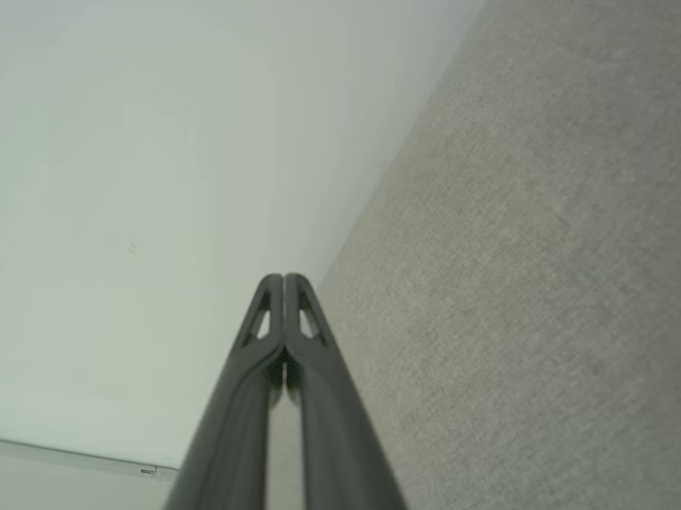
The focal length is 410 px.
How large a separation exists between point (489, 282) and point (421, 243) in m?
0.076

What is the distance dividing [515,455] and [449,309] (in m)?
0.083

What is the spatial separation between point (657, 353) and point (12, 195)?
71.5cm

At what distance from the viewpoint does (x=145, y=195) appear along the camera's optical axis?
57.0 centimetres

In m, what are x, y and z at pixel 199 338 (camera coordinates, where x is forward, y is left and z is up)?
(0.729, 0.264, -0.157)

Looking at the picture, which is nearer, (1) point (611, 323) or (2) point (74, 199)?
(1) point (611, 323)

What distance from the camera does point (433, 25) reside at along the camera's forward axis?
52.6 cm

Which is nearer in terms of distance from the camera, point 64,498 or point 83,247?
point 83,247

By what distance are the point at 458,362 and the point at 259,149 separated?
1.441 feet

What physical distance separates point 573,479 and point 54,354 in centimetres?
83.9

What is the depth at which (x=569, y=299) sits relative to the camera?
17.7cm

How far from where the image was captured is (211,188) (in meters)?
0.582

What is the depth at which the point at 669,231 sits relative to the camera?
5.99 inches

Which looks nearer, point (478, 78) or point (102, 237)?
point (478, 78)

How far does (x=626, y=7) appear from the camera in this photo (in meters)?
0.198

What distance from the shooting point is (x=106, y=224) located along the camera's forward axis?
0.582 m

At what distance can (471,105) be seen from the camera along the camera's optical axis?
291mm

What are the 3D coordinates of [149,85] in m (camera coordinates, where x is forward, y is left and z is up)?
(0.496, 0.246, 0.221)

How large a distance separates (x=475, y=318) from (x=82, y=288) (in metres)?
0.656

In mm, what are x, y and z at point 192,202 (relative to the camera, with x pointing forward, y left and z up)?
(588, 223, 80)

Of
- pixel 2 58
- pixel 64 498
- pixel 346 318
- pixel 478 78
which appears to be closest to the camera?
pixel 478 78

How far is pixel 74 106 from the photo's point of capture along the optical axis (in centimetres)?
49.1

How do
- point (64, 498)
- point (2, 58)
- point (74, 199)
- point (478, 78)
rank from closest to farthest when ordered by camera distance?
1. point (478, 78)
2. point (2, 58)
3. point (74, 199)
4. point (64, 498)
